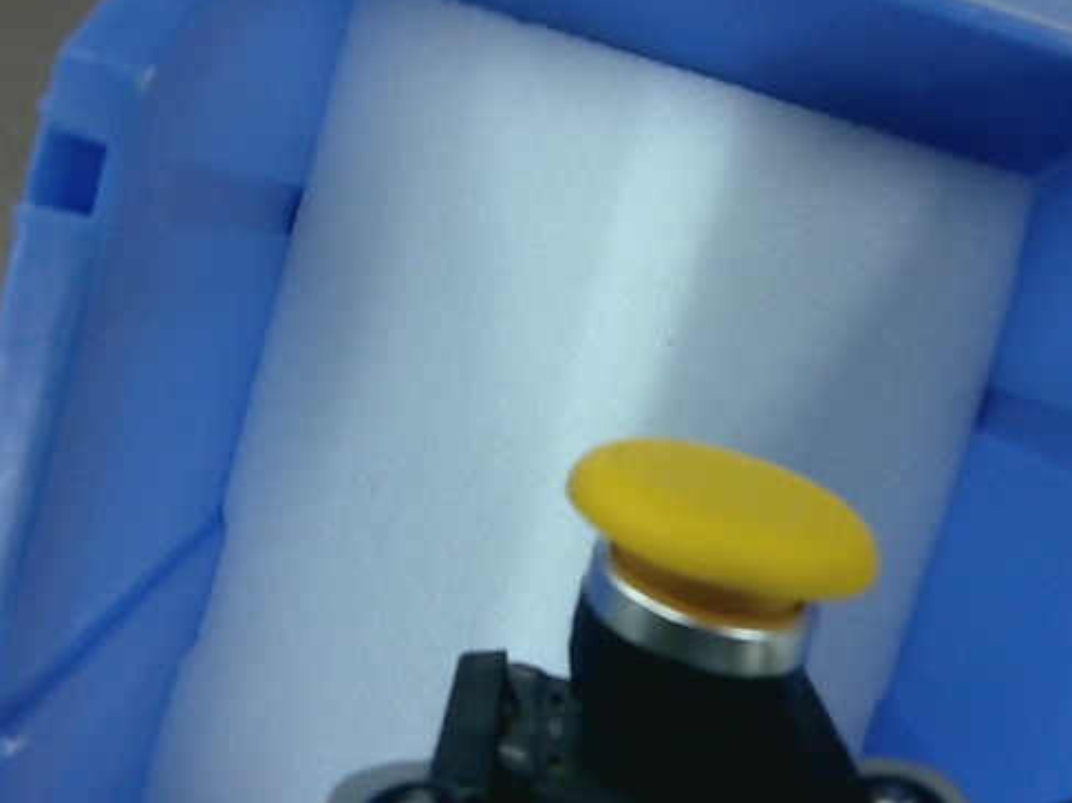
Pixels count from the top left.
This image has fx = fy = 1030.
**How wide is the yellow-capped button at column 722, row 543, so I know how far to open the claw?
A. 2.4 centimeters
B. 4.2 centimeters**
B

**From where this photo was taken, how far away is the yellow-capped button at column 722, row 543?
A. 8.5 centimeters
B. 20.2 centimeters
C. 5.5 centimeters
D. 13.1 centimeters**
D

